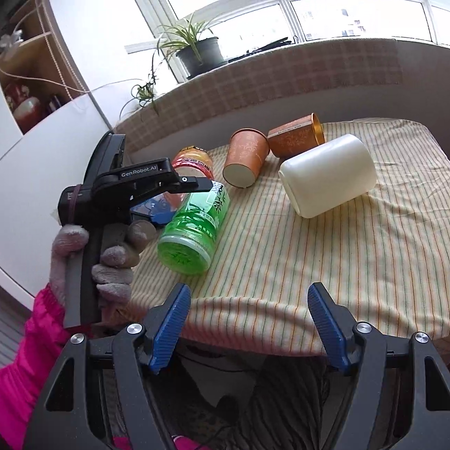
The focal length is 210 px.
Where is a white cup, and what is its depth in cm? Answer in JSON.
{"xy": [328, 175], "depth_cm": 19.8}
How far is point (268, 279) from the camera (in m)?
0.211
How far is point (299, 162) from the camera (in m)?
0.208
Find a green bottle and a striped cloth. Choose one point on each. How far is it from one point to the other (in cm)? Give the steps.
Green bottle: pixel (193, 232), depth ≈ 21.5 cm
Striped cloth: pixel (392, 263), depth ≈ 16.6 cm
Difference in the image plane ≈ 19.4 cm
Depth difference = 21.5 − 16.6 = 4.9 cm
Total distance = √(difference in the image plane² + depth difference²) = √(19.4² + 4.9²) = 20.0 cm
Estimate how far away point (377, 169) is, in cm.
25.2
